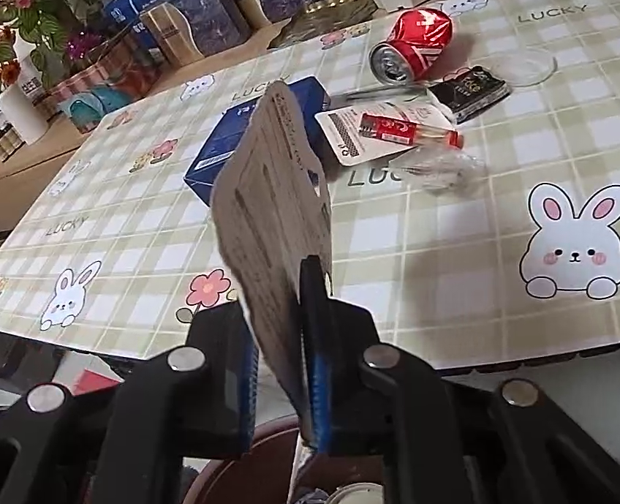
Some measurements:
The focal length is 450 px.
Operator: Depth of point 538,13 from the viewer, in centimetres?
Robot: 43.4 centimetres
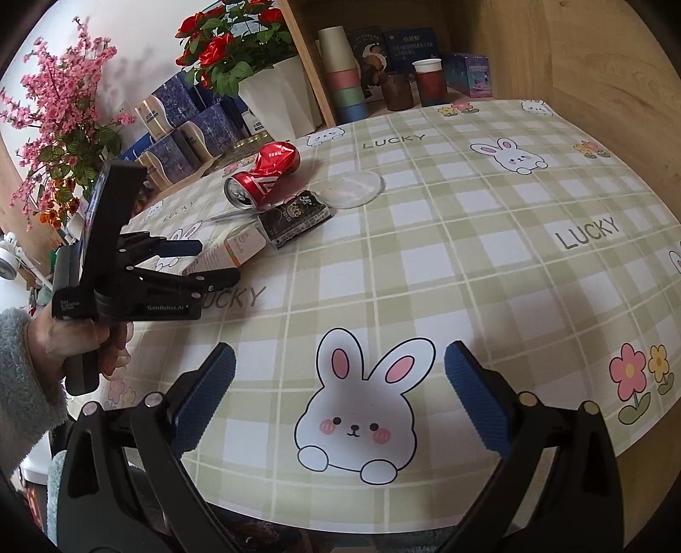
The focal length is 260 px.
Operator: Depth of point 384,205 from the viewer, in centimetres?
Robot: 24.4 centimetres
